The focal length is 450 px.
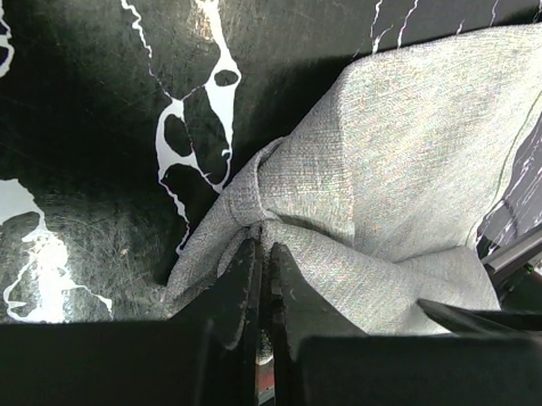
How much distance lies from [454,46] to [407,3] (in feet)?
0.135

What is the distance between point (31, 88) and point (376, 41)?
10.3 cm

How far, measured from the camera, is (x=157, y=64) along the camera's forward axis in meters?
0.101

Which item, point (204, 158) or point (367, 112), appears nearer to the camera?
point (204, 158)

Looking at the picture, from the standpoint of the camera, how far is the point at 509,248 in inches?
18.79

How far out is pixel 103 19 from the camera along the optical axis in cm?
8.8

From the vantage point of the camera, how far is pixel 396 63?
0.506ft

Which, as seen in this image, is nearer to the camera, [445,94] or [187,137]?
[187,137]

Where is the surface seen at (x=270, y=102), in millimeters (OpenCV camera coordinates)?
(0, -30, 130)

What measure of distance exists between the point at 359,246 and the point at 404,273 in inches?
1.12

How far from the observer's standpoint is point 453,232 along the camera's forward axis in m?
0.288

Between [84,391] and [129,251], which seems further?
[129,251]

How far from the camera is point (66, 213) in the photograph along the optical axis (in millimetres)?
109

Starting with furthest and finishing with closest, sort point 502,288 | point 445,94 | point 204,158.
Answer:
point 502,288, point 445,94, point 204,158

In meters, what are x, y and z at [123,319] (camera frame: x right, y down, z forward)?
(-0.048, 0.038, 0.147)

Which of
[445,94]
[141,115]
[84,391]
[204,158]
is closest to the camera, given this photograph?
[84,391]

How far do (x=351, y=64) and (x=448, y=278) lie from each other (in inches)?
7.20

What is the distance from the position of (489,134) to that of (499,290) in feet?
1.192

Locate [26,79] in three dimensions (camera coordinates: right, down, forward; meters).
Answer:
(-0.048, -0.024, 0.086)

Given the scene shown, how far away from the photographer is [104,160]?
10.7 centimetres

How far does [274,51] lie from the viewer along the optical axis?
12.0 centimetres

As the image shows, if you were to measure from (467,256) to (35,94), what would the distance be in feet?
0.967

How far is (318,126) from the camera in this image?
14.1 centimetres
